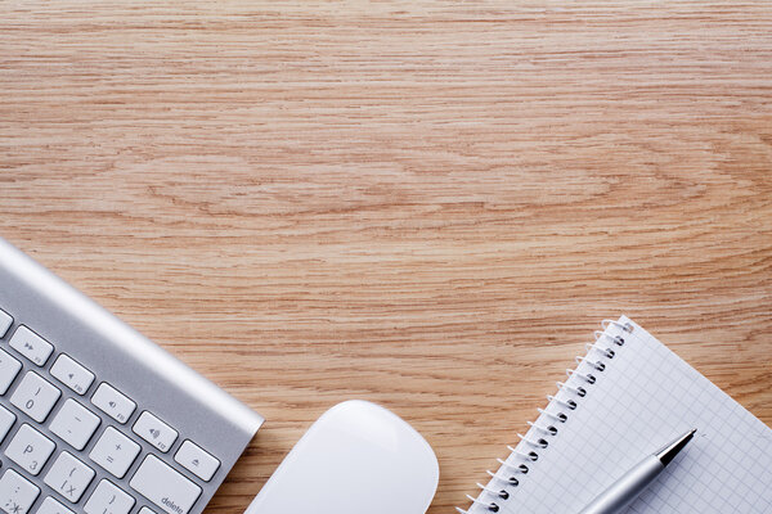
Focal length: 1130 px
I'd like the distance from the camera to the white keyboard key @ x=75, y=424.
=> around 43.6 cm
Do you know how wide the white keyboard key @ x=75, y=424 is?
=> around 1.7 cm
